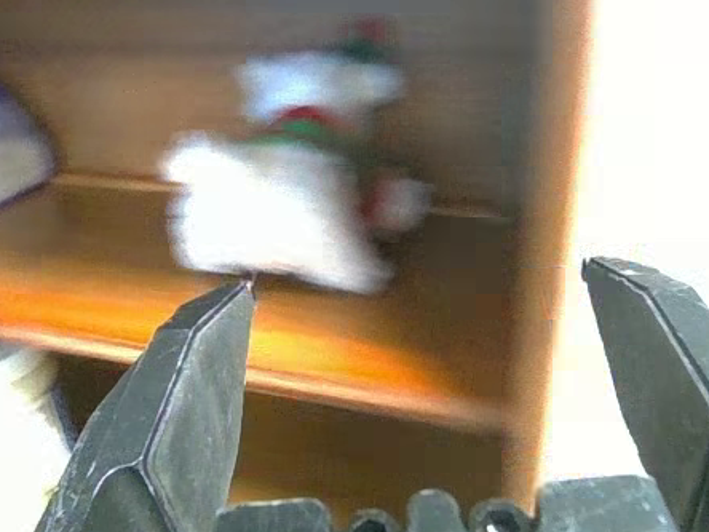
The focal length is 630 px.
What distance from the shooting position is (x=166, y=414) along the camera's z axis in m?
0.079

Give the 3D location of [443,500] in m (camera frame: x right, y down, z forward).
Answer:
(0.010, 0.027, 0.072)

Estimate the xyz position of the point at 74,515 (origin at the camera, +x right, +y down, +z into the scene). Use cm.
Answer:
(-3.1, 2.7, 6.8)

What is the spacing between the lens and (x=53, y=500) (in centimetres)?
7.2

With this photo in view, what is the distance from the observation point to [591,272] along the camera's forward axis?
12.7cm

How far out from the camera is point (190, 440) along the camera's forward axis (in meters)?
0.084

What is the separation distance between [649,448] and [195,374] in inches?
2.58

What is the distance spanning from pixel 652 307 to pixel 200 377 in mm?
66

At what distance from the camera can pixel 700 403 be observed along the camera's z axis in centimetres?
7.6

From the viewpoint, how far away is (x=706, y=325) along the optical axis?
0.086 metres

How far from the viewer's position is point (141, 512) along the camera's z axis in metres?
0.075

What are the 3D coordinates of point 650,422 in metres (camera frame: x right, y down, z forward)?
(0.042, 0.022, 0.091)

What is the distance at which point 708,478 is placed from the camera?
0.256 ft

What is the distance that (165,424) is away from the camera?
0.078 metres
